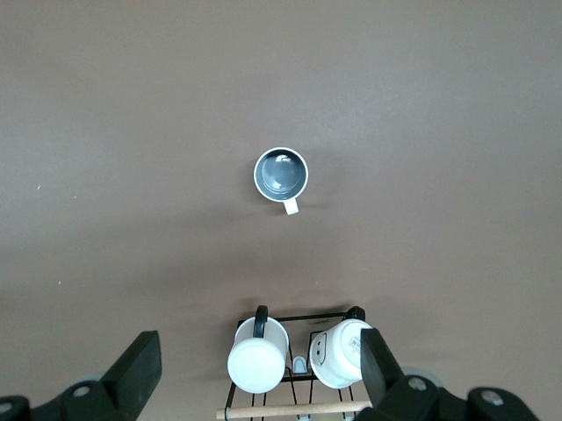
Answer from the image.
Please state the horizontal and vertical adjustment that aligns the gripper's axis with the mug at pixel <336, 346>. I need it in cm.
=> 9.4 cm to the right, 18.2 cm down
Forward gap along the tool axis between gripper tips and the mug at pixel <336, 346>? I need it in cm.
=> approximately 32.5 cm
